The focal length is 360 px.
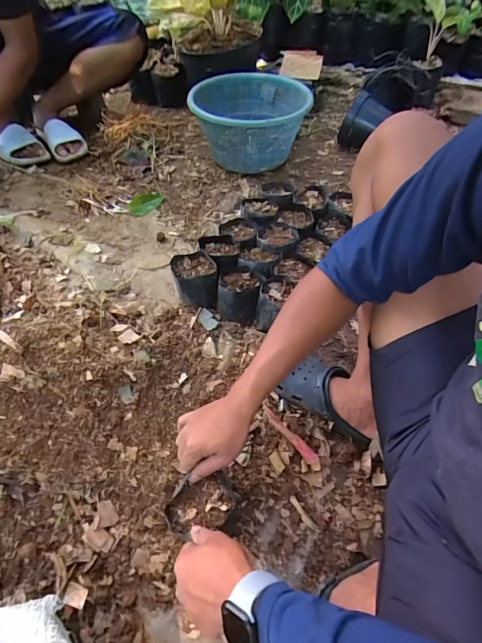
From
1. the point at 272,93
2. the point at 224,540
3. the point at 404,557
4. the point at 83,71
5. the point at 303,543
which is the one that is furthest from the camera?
the point at 272,93

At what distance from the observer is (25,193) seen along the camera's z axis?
1066 millimetres

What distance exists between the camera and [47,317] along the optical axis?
72.3 centimetres

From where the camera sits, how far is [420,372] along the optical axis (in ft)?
1.500

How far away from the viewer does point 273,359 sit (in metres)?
0.496

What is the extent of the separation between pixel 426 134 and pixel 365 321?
275 mm

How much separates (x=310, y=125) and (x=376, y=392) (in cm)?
125.4

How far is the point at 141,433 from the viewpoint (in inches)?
25.33

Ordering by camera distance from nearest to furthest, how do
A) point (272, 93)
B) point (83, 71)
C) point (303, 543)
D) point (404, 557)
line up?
point (404, 557) → point (303, 543) → point (83, 71) → point (272, 93)

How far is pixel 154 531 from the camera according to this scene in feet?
1.810

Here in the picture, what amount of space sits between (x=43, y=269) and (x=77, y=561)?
65.0 cm

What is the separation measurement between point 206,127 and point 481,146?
974 mm

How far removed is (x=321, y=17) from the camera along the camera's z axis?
170.3 centimetres

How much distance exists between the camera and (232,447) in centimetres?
48.8

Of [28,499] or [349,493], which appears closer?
[28,499]

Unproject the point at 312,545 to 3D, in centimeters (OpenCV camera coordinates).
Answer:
(11.2, 35.2, 56.3)

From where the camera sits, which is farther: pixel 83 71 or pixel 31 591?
pixel 83 71

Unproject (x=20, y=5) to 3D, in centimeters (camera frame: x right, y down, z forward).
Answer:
(-59.4, -84.9, 96.3)

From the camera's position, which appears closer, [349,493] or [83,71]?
[349,493]

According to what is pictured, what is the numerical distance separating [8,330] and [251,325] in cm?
47.5

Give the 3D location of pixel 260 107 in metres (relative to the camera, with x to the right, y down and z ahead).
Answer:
(0.074, -0.798, 1.334)

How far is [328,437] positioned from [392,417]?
0.671ft

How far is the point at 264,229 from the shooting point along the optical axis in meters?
0.904
